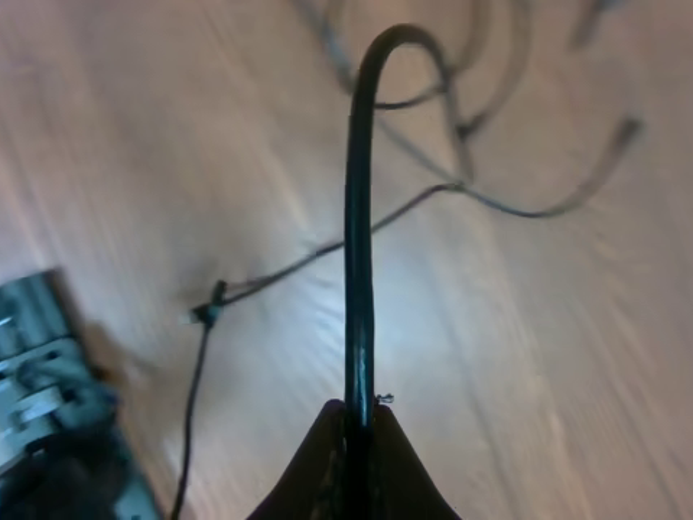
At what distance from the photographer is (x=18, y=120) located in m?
0.366

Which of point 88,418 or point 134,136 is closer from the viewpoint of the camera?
point 88,418

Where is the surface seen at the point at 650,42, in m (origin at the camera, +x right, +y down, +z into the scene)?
(0.317, -0.227, 0.474)

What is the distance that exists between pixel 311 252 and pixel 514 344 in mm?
219

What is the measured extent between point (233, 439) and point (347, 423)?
354 millimetres

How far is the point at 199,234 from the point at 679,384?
518 mm

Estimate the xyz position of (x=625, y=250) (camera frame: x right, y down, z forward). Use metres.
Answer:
(0.291, -0.010, 0.475)

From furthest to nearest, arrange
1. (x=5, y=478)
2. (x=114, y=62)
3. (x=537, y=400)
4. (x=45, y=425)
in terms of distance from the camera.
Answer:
(x=537, y=400) → (x=114, y=62) → (x=45, y=425) → (x=5, y=478)

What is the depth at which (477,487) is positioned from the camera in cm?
44.9

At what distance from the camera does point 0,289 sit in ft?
1.155

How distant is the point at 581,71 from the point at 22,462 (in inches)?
21.34

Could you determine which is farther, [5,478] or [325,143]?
[325,143]

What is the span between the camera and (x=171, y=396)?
1.290ft

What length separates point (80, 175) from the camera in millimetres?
375

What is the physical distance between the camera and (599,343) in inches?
18.55

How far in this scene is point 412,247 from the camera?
1.409ft

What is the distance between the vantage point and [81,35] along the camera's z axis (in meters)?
0.373

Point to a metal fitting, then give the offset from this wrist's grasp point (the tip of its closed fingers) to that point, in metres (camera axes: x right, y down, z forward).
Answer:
[25,360], offset (-0.236, 0.039, 0.252)
